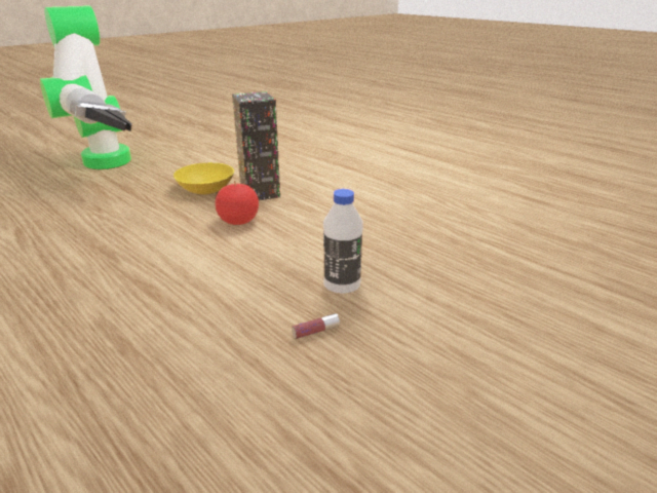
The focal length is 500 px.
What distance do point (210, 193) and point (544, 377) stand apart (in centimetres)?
77.0

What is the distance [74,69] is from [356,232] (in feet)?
2.780

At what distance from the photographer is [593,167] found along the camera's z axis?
1253mm

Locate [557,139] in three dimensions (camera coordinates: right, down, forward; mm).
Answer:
(678, -317, 1465)

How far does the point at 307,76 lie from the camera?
7.593 ft

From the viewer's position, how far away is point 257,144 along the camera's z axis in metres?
1.012

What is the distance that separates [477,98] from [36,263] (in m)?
1.648

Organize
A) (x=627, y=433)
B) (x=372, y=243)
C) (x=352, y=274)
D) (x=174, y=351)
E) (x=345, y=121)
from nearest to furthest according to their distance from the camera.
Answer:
(x=627, y=433) < (x=174, y=351) < (x=352, y=274) < (x=372, y=243) < (x=345, y=121)

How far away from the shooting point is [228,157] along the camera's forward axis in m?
1.316

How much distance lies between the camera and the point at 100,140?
1.220 metres

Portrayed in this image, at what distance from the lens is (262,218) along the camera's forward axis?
99.6 cm

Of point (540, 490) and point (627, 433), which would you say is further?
point (627, 433)

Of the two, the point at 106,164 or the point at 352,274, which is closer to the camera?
the point at 352,274

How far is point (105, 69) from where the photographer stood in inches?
97.27

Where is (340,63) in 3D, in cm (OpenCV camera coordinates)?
(6.3, -97.7, 264.6)

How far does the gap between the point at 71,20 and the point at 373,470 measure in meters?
1.158

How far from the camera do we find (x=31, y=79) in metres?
2.238

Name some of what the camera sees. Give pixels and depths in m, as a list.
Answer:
- bowl (204, 176): 1.160 m
- battery (315, 326): 0.671 m
- bottle (342, 244): 0.725 m
- box (258, 143): 1.012 m
